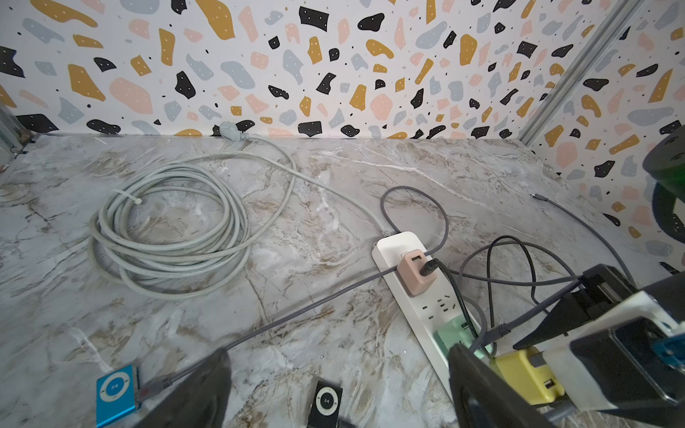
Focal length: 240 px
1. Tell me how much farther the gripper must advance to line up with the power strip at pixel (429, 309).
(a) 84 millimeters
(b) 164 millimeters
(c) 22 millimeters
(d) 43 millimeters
(b) 164 millimeters
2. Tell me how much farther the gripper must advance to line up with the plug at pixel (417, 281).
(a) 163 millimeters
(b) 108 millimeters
(a) 163 millimeters
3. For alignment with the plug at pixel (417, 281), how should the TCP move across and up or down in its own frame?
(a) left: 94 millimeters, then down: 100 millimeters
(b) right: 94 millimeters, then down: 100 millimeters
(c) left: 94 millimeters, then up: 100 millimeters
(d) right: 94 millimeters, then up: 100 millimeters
(b) right: 94 millimeters, then down: 100 millimeters
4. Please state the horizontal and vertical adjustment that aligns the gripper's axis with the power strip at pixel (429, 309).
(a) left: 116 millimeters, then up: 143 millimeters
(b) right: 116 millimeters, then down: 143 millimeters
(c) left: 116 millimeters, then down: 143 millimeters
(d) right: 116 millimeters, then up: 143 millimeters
(b) right: 116 millimeters, then down: 143 millimeters
